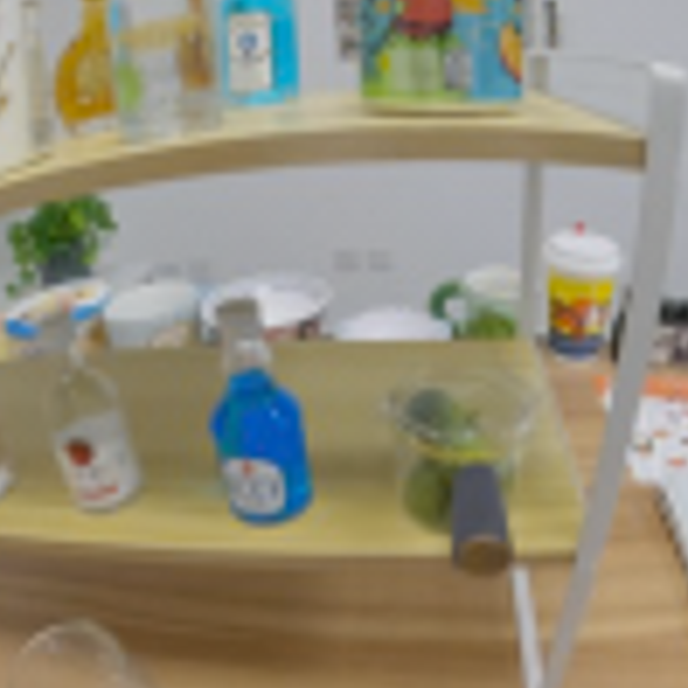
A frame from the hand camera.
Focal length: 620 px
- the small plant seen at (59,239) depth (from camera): 140 centimeters
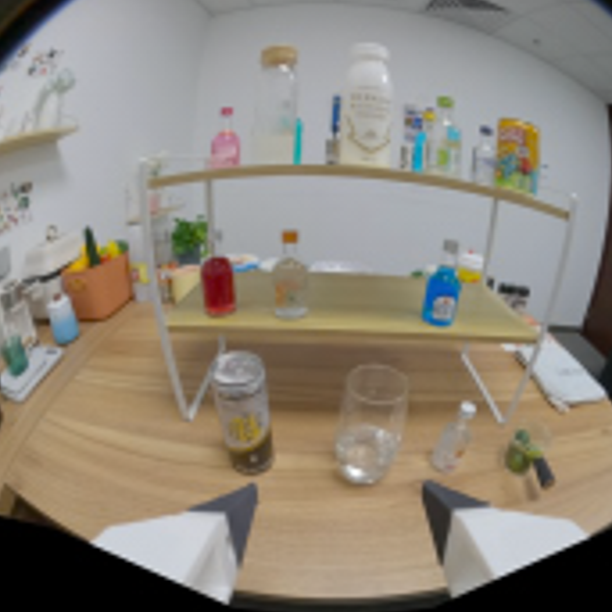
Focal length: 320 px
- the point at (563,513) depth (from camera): 22 centimeters
